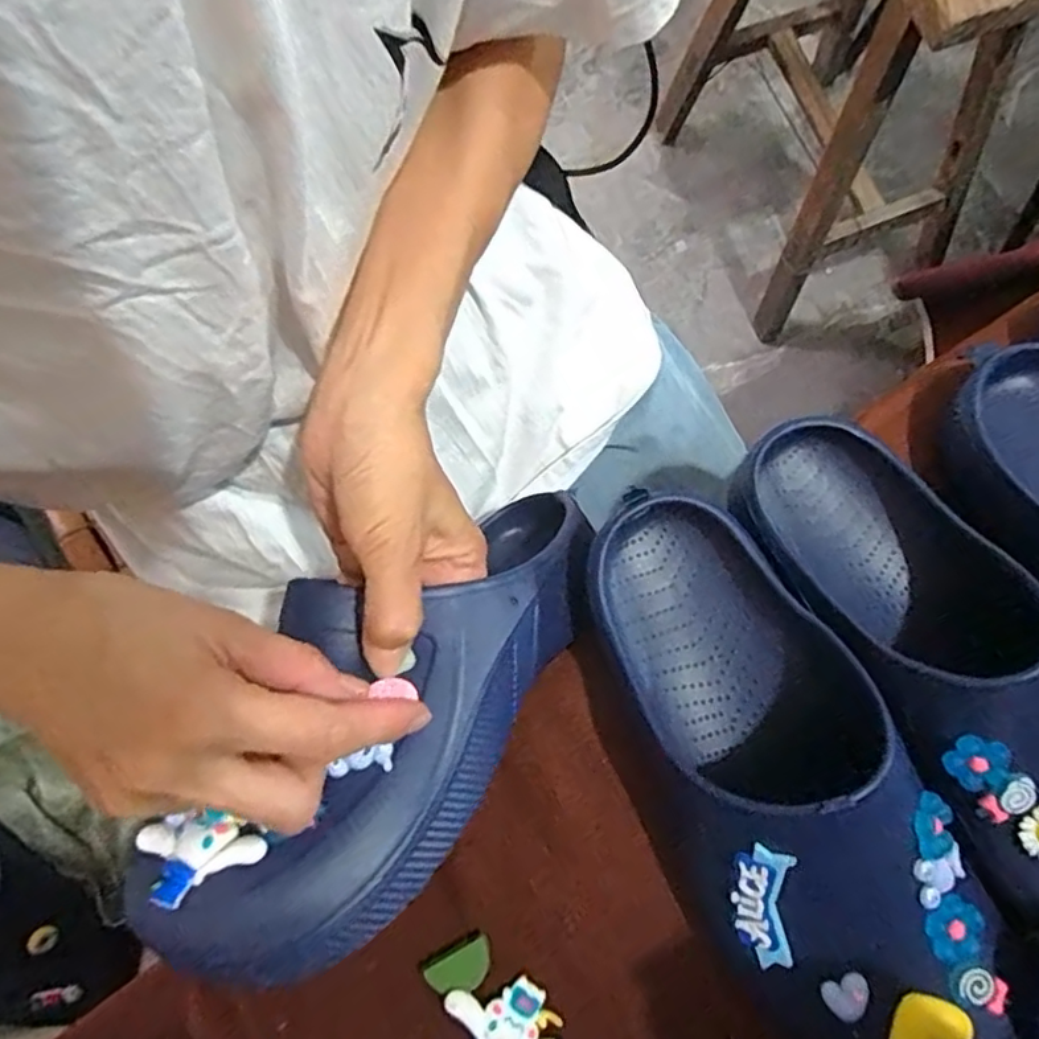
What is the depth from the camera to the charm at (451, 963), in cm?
33.4
